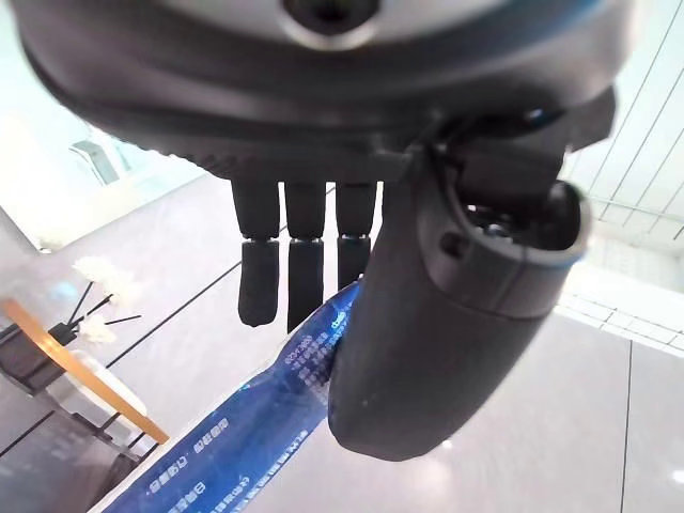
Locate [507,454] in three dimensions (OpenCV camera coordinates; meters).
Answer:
(0.322, 0.370, 0.634)

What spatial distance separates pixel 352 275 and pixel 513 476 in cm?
69.8

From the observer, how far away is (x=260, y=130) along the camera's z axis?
4.9 centimetres

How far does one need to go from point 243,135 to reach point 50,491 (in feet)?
2.387

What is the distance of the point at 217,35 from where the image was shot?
4.0 centimetres

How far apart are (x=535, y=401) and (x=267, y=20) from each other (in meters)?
0.836

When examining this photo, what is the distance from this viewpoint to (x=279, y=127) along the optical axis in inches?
1.89

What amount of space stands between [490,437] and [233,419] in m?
0.691

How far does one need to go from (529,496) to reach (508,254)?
795 mm

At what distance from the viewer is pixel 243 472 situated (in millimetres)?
99

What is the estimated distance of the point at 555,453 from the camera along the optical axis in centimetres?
65.7

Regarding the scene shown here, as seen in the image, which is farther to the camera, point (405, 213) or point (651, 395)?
point (651, 395)

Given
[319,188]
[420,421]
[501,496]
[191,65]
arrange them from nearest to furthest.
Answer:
1. [191,65]
2. [420,421]
3. [319,188]
4. [501,496]

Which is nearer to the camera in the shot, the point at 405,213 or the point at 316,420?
the point at 405,213

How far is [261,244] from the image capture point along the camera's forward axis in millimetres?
143

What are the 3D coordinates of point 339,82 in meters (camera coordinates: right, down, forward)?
(-0.001, -0.025, 0.043)

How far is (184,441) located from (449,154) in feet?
0.364

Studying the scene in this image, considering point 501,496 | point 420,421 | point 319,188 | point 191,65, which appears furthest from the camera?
point 501,496

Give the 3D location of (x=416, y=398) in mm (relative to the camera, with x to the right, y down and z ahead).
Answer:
(16, 29, 71)

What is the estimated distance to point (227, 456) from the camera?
0.099m

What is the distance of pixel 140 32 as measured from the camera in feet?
0.131

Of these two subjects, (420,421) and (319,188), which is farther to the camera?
(319,188)

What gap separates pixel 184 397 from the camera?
0.696 metres
